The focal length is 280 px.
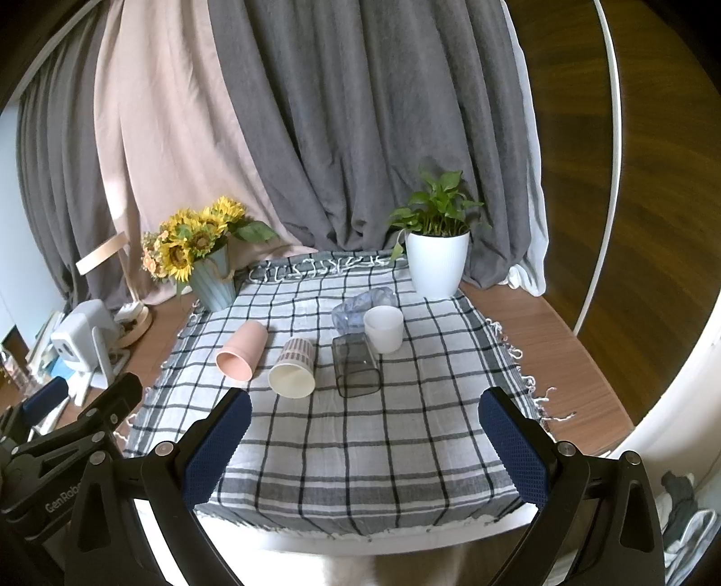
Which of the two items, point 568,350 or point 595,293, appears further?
point 568,350

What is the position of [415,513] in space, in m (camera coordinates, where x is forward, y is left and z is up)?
(0.267, -0.062, -0.249)

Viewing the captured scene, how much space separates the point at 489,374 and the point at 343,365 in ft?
0.824

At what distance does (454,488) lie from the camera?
0.278 metres

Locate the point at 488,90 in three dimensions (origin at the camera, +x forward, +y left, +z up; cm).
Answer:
(39.6, -25.7, 45.3)

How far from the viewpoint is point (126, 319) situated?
1.957ft

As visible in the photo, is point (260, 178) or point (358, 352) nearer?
point (358, 352)

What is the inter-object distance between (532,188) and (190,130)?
84.8 centimetres

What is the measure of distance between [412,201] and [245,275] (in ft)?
1.720

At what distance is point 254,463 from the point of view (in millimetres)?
328

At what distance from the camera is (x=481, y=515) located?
10.89 inches

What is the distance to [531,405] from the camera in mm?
353

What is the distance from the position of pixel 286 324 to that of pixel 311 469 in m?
0.338

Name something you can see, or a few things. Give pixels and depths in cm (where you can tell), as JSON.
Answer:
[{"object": "white potted plant", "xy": [435, 266], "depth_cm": 55.7}, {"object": "dark clear square cup", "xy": [355, 364]}, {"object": "patterned paper cup", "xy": [294, 368], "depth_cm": 40.6}, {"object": "white cup", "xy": [383, 328], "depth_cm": 45.7}, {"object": "pink cup", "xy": [239, 350], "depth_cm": 43.4}, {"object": "clear plastic cup", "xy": [358, 307]}]

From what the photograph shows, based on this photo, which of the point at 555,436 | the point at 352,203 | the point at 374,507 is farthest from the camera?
the point at 352,203

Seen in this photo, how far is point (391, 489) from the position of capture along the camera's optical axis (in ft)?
0.953

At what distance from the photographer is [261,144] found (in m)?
0.555

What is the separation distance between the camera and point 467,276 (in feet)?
2.200
